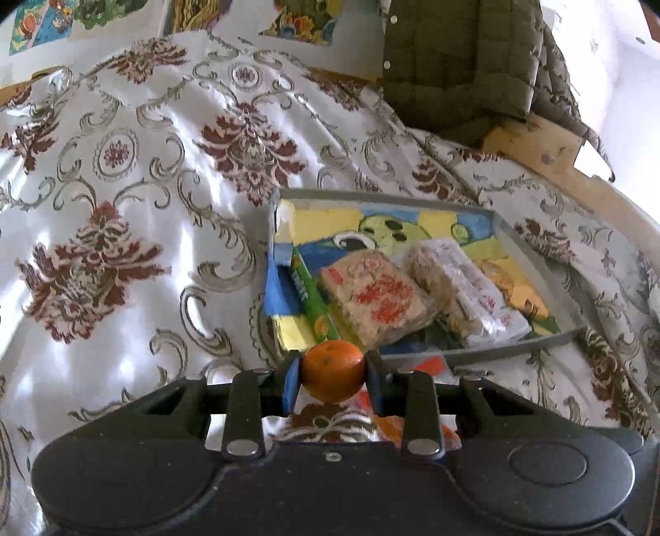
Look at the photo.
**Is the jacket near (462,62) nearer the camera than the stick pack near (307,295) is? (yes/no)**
no

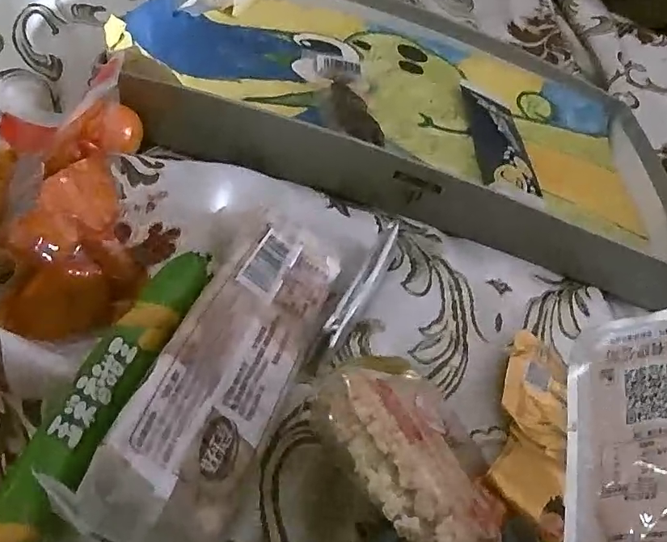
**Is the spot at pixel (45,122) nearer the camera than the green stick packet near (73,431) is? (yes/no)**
no

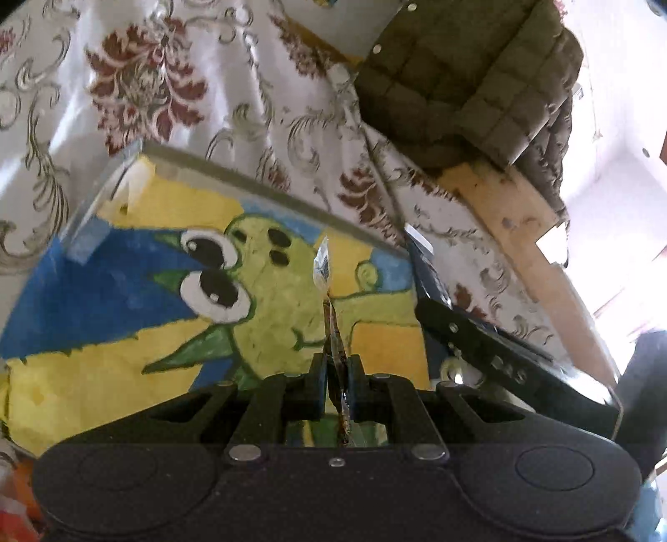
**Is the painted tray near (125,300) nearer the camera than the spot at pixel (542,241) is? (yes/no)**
yes

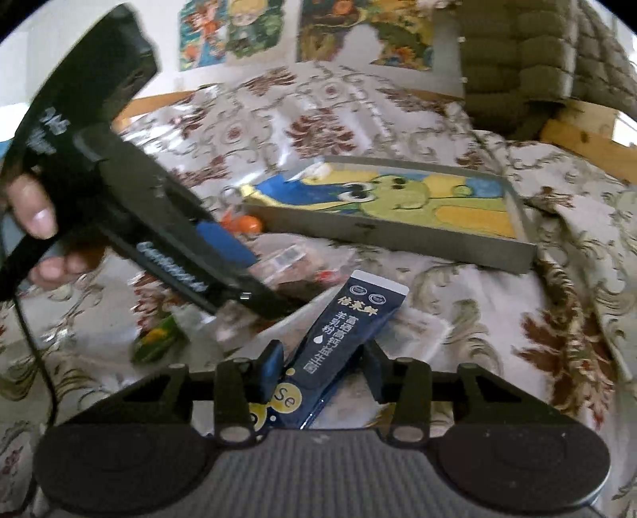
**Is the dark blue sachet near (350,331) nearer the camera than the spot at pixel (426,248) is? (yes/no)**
yes

